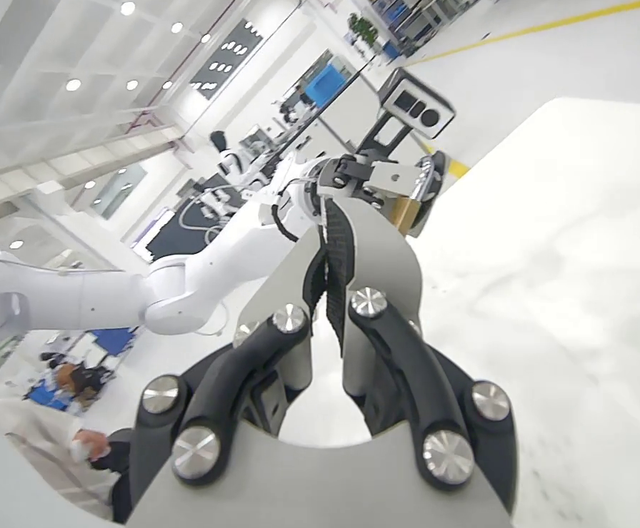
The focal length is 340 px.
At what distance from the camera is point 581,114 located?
0.465 m

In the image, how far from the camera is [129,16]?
397.0cm

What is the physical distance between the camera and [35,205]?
433.5 centimetres

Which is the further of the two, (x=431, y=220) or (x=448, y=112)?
(x=431, y=220)

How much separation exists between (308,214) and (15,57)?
15.761 ft

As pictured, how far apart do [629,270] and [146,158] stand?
6.805 meters

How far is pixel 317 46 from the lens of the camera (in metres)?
5.601

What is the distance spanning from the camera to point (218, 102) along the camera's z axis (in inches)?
226.56

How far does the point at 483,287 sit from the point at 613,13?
2.747 m

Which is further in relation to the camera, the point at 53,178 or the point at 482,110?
the point at 53,178

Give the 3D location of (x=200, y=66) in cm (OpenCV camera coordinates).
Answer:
(-215.4, -358.1, 562.0)

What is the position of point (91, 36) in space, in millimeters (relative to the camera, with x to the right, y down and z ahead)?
(-2905, -2873, 3730)

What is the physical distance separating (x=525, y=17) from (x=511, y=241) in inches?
159.57

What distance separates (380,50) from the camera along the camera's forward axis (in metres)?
5.655

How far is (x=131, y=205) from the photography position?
590.6 centimetres

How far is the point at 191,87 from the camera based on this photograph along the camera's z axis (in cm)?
572.1

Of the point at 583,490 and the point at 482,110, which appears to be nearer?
the point at 583,490

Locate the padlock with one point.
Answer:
(405, 208)
